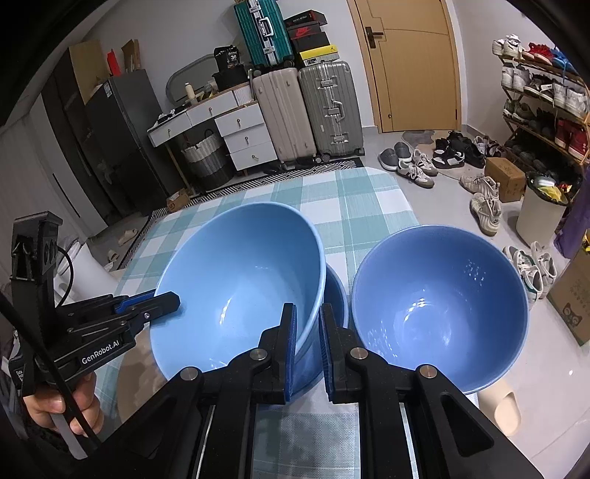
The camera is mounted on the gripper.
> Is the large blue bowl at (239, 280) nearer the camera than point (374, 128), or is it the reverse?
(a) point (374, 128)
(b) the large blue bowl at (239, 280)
(b) the large blue bowl at (239, 280)
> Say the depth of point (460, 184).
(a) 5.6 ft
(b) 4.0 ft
(b) 4.0 ft
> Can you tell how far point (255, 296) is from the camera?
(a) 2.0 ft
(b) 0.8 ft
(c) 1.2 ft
(b) 0.8 ft
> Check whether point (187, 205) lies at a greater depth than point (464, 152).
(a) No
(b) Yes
(b) Yes
